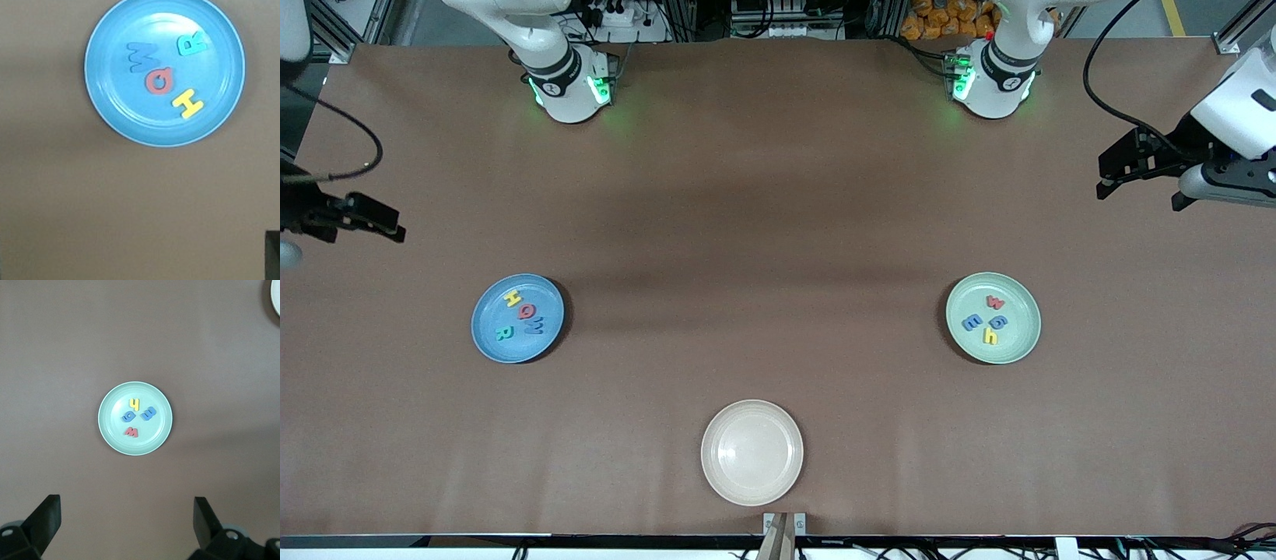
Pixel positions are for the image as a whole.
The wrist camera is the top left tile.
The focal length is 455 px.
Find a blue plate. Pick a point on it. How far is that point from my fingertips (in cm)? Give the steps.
Where the fingertips would meet: pixel (133, 238), depth ≈ 16.4 cm
Blue plate: pixel (108, 100), depth ≈ 57.2 cm
Ahead = object depth - fingertip depth = 57.2 - 16.4 = 40.8 cm
Right of the fingertips ≈ -5.8 cm
Down from the fingertips ≈ -2.6 cm
Distance = √(ahead² + right² + down²) = √(40.8² + (-5.8)² + (-2.6)²) = 41.3 cm
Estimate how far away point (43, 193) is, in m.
0.606
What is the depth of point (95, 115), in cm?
59.0
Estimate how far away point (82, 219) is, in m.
0.612
